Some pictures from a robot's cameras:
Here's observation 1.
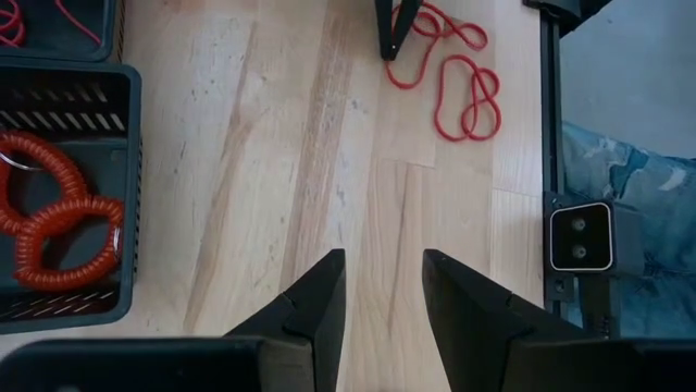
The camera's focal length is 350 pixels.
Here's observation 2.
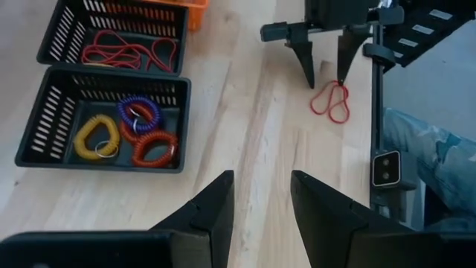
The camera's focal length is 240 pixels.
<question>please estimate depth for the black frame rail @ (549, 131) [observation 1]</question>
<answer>Around 28.2 cm.</answer>
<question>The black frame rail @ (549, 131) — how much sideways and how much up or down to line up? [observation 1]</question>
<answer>Correction is 14.9 cm right and 1.1 cm up.</answer>
